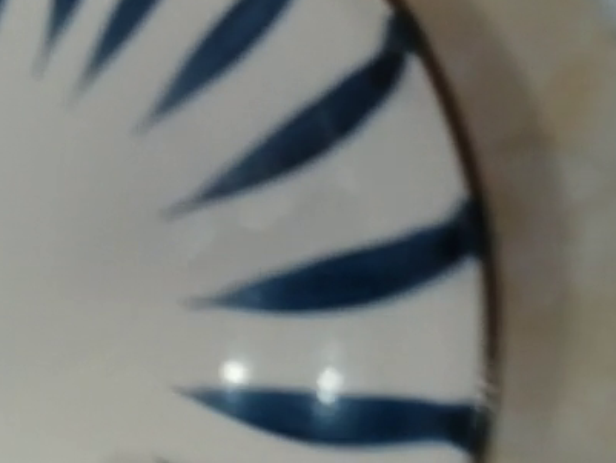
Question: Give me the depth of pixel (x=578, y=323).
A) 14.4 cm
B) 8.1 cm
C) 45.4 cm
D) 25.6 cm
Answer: A

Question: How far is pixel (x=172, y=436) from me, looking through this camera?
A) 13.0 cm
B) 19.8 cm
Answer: A

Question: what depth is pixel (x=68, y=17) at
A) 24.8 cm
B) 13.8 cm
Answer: B

